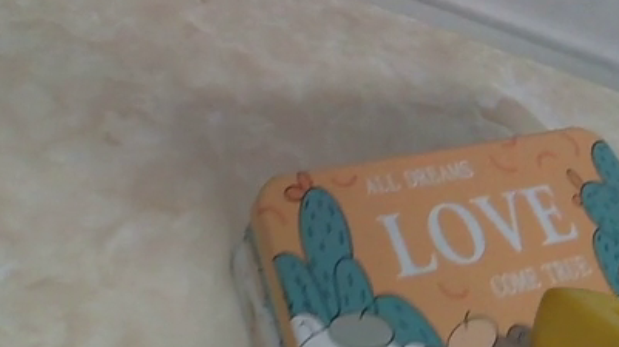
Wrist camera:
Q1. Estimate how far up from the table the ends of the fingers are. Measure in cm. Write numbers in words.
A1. nineteen centimetres

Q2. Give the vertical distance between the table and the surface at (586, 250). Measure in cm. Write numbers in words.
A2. seven centimetres

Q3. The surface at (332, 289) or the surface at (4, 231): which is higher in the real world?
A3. the surface at (332, 289)

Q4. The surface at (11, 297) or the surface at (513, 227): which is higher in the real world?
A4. the surface at (513, 227)

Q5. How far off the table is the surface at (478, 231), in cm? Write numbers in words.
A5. seven centimetres

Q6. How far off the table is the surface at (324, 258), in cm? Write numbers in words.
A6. seven centimetres

